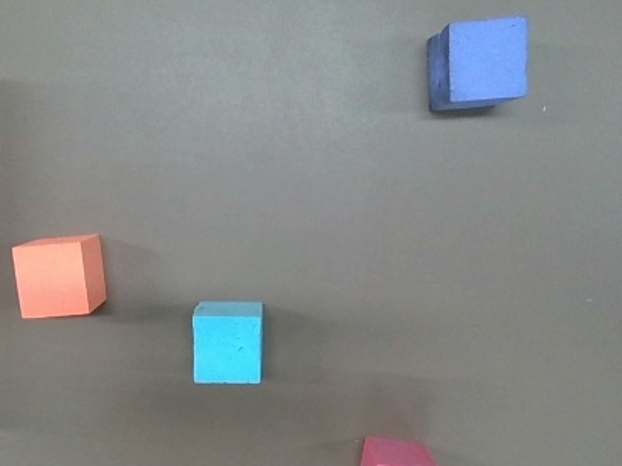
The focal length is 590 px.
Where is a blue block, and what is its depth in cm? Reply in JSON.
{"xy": [479, 57], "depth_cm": 45.2}
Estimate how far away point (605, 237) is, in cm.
53.2
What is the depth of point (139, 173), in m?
0.540
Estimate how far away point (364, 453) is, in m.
0.575
